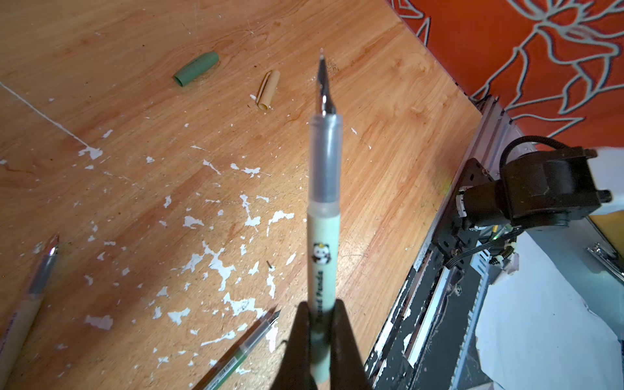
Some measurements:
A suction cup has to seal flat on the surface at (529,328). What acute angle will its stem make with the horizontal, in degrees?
90 degrees
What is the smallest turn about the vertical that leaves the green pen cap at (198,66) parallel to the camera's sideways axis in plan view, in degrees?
55 degrees
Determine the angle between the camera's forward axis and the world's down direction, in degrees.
25 degrees
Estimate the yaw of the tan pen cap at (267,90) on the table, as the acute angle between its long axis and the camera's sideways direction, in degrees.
77 degrees
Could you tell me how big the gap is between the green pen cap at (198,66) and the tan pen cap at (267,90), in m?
0.057 meters
